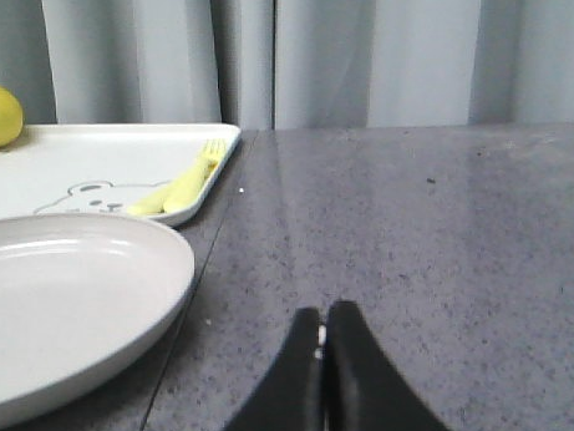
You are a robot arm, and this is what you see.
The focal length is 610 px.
Prompt: Find the real distance, not the image one, between the spot at column 460, row 422 and the spot at column 453, row 304. Round it.
Response: 9 cm

Prompt: Give me the range from the camera to the spot at column 517, row 319. Round it.
Response: 32 cm

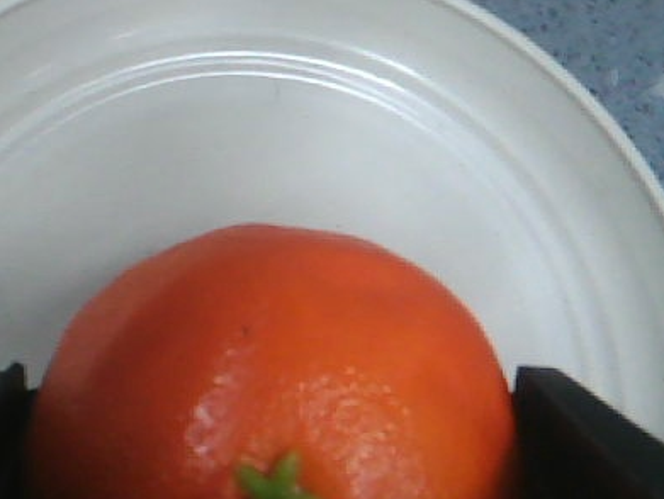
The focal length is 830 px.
Prompt: Find the real distance, not the image one, between the spot at column 128, row 36 and the spot at column 216, row 114. Round it.
Response: 3 cm

Prompt: Give me the range from the camera to the spot at column 128, row 36. Round it.
Response: 18 cm

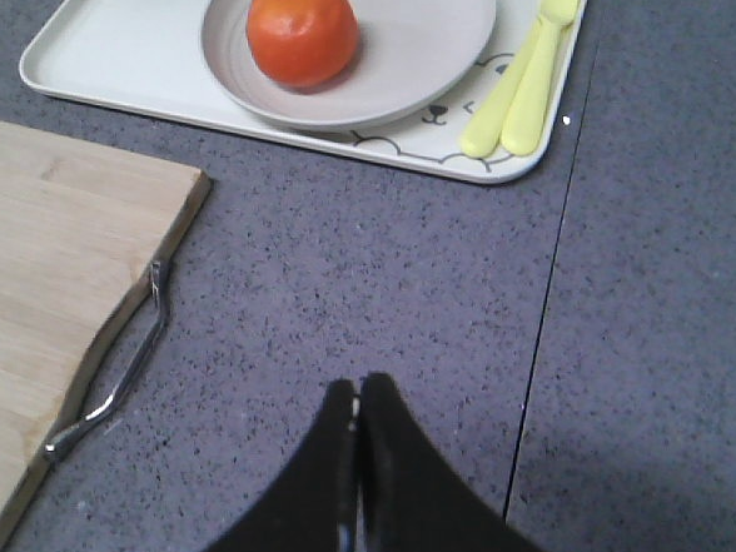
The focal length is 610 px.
Prompt: Find the real distance, not the image one, between the spot at column 173, row 89 and the spot at column 95, row 462. Round it.
Response: 25 cm

Prompt: Give me the range from the camera to the spot at column 654, row 168. Round it.
Response: 36 cm

